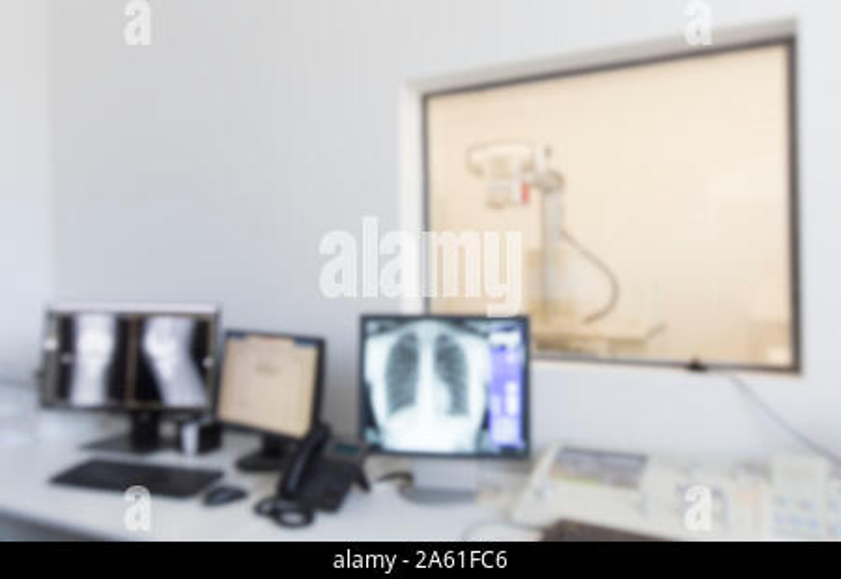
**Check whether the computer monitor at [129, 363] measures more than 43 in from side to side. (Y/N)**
N

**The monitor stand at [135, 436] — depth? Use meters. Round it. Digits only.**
2.18

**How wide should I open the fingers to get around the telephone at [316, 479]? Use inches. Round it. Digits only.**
7

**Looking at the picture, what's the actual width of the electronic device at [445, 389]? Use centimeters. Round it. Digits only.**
41

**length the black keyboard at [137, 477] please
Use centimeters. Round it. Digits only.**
42

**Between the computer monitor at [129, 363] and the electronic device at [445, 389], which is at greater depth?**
computer monitor

